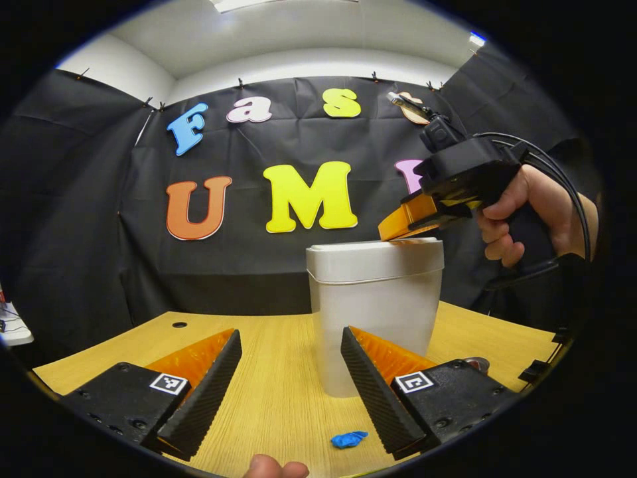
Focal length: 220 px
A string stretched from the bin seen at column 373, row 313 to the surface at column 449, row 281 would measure 70.9 cm.
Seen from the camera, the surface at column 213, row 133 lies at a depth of 75.2 cm.
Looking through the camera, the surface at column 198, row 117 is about 74.3 cm away.
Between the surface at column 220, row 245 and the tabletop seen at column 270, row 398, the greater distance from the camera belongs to the surface at column 220, row 245.
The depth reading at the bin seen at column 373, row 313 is 23.4 cm.
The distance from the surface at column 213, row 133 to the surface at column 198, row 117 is 16.9 cm.
